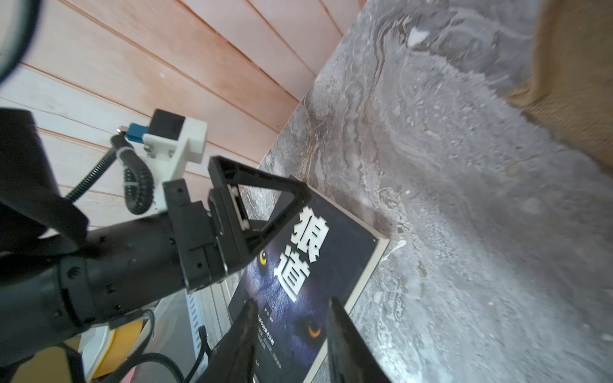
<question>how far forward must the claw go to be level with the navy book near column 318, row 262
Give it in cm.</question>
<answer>Something like 10.9cm.</answer>
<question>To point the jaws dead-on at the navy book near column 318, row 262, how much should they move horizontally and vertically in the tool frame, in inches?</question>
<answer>Move the gripper 0.9in right and 3.1in down.</answer>
